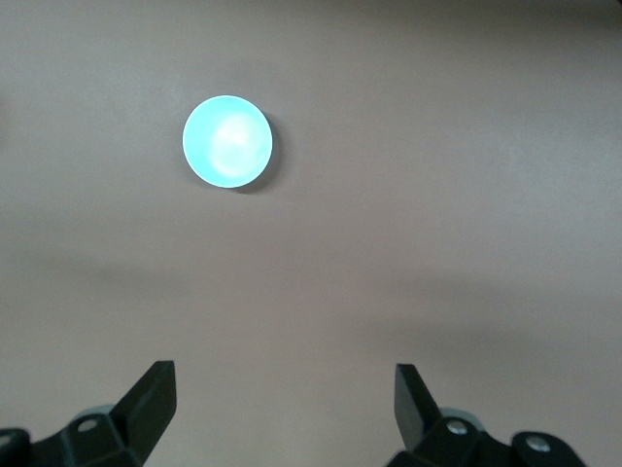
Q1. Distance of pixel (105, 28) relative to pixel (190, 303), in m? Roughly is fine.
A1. 0.41 m.

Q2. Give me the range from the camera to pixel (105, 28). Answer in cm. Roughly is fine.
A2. 52 cm.

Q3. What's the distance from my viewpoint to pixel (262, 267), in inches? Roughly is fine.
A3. 22 in.

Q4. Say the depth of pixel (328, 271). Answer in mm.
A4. 563 mm.

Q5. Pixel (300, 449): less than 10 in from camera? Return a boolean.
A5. False

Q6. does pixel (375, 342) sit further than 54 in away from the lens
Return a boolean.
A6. False

